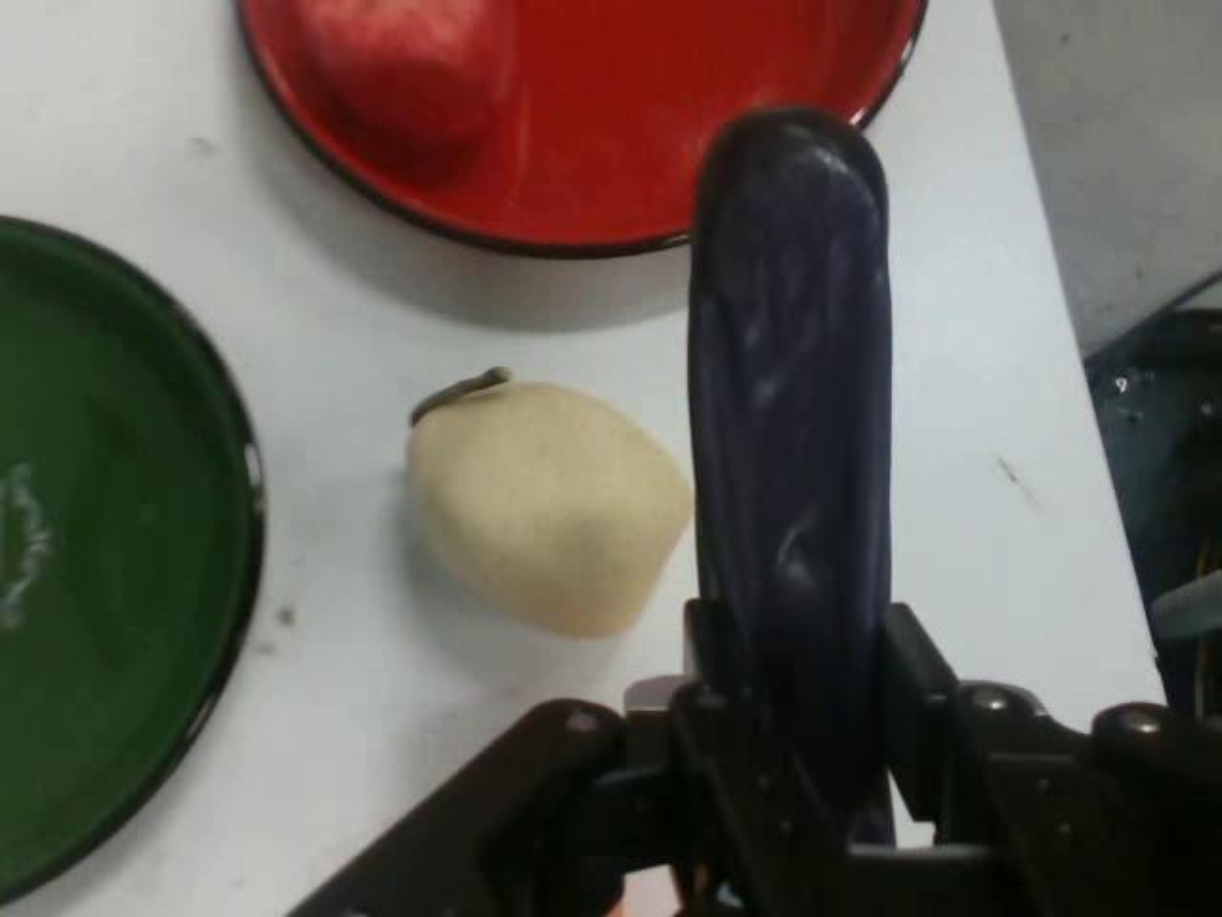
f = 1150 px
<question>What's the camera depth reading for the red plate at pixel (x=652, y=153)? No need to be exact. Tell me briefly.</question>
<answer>Depth: 0.41 metres.</answer>
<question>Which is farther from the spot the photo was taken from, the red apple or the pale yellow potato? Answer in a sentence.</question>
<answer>The red apple sits farther back.</answer>
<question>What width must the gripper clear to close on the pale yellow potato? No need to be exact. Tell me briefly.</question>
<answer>0.09 metres</answer>
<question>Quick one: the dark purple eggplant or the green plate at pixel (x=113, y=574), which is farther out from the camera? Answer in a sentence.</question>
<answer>The green plate, it's more distant.</answer>
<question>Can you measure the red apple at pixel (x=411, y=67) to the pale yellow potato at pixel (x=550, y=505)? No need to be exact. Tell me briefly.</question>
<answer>roughly 0.15 metres</answer>
